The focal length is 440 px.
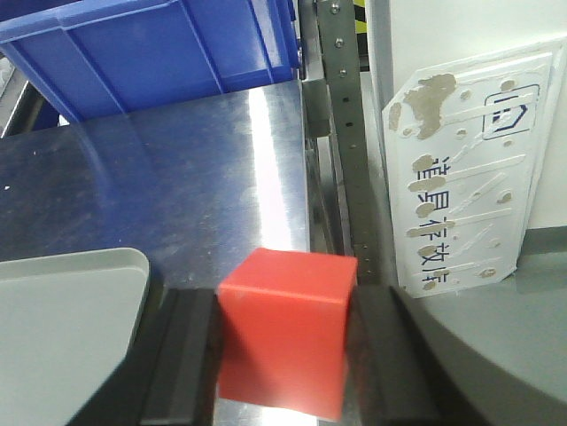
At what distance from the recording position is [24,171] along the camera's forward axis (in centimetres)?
50.2

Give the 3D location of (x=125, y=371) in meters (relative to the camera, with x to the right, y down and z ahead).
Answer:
(-0.029, 0.032, 0.081)

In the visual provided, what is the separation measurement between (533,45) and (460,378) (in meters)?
0.749

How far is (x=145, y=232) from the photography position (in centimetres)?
39.2

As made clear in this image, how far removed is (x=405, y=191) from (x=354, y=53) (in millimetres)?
321

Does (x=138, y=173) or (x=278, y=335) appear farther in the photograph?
(x=138, y=173)

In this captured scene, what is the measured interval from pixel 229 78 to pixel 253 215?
0.216 metres

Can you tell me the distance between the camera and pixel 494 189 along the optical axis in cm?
87.5

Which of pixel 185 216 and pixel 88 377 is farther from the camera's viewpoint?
pixel 185 216

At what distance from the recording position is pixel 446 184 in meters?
0.853

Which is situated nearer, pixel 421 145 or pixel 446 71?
pixel 446 71

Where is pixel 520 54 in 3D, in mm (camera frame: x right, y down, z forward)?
(365, -222, 688)

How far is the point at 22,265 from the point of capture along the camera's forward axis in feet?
1.223

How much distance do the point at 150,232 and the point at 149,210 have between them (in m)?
0.029

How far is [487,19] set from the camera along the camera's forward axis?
65.7cm

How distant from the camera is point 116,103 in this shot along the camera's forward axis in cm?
53.4

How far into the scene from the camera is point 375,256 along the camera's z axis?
0.963 m

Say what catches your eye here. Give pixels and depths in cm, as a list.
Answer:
- red block (285, 355): 11.0 cm
